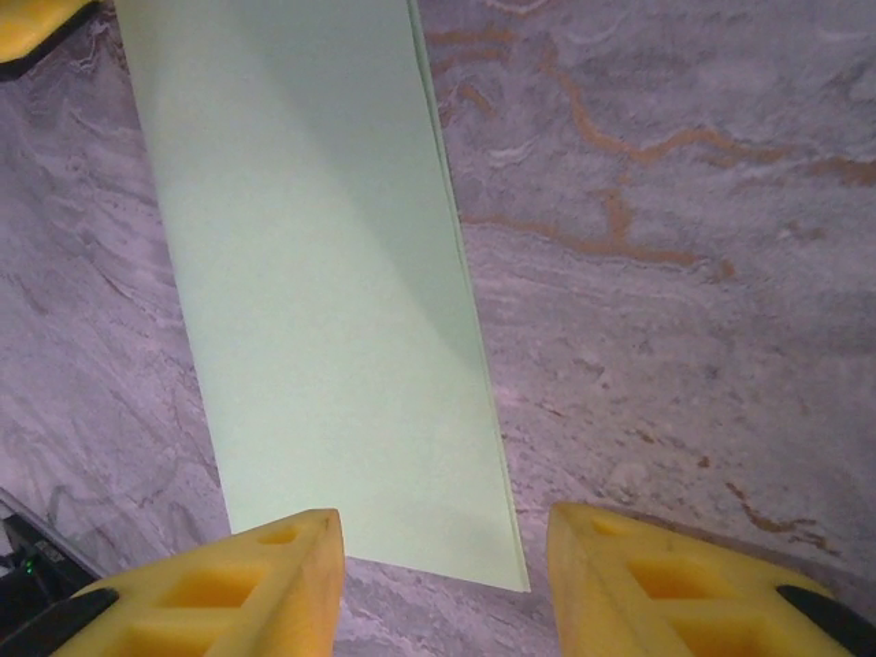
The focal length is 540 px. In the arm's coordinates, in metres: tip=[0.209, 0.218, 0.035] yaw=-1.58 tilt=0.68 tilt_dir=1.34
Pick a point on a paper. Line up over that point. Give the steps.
Paper: at (296, 149)
Going straight down, the gripper lands at: (510, 475)
Offset right in the picture: about -0.056 m
Offset up in the picture: about 0.064 m
Picture right, in the arm's axes = (cos(yaw), sin(yaw)) = (cos(-1.58), sin(-1.58)) = (-0.009, -1.000)
Picture up, in the arm's axes = (-sin(yaw), cos(yaw)) = (1.000, -0.009)
Move = offset right * picture right + offset up * picture up = -0.056 * (-0.009, -1.000) + 0.064 * (1.000, -0.009) = (0.065, 0.055) m
Target = tip + move = (0.209, 0.218) + (0.065, 0.055) = (0.274, 0.273) m
Distance to move = sqrt(0.065^2 + 0.055^2) = 0.085 m
Lined up to begin with (within 0.02 m)? 0.085 >= 0.02, so no
